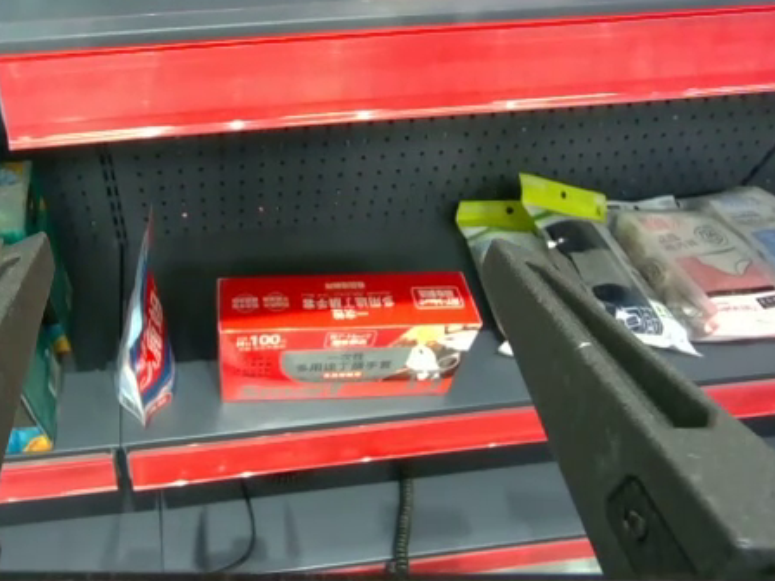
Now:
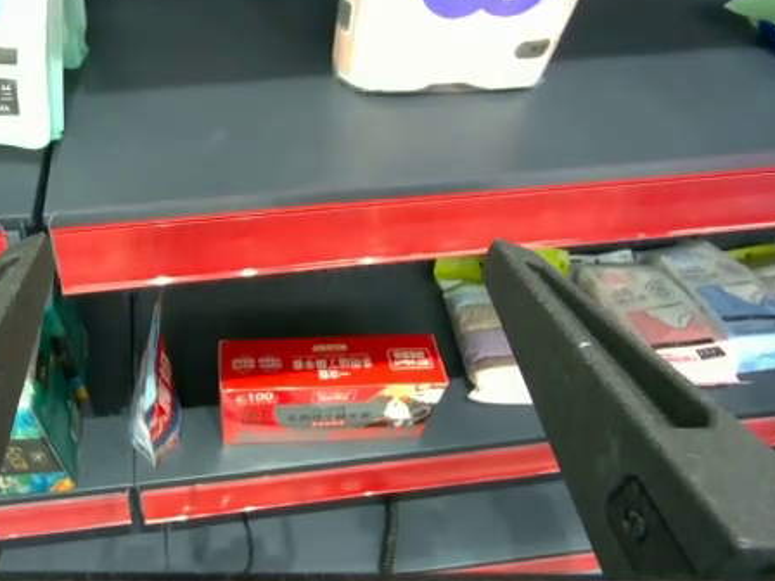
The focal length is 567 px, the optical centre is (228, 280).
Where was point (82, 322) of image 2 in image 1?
[64, 269]
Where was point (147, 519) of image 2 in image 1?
[136, 485]
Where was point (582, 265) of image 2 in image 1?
[620, 211]
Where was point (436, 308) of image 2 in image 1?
[461, 255]
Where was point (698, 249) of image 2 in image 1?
[750, 194]
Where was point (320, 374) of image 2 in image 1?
[335, 314]
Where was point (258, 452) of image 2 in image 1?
[262, 408]
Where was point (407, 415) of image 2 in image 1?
[433, 366]
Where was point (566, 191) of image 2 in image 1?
[669, 20]
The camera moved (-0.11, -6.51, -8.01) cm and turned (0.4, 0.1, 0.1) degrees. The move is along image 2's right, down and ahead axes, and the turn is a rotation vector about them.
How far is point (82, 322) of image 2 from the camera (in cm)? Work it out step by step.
In image 1: (64, 269)
Lens distortion: small
Without the rotation = (64, 269) rotated by (-0.4, -0.1, -0.1) degrees = (63, 273)
Shift in y = 273 - 322 = -49 px
Pixels from centre = 273 - 280 = -7 px
Depth = (focal length * move down - pixels from centre * move ahead) / shift = (567 * (-6.51) - (-7) * (-8.01)) / (-49) = (-3691.17 - 56.07) / (-49) = -3747.24 / (-49) = 76.5 cm
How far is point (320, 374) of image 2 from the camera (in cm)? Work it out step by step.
In image 1: (335, 314)
Lens distortion: small
Without the rotation = (335, 314) rotated by (-0.4, -0.1, -0.1) degrees = (334, 318)
Shift in y = 318 - 374 = -56 px
Pixels from centre = 318 - 280 = 38 px
Depth = (focal length * move down - pixels from centre * move ahead) / shift = (567 * (-6.51) - 38 * (-8.01)) / (-56) = (-3691.17 - (-304.38)) / (-56) = -3386.79 / (-56) = 60.5 cm
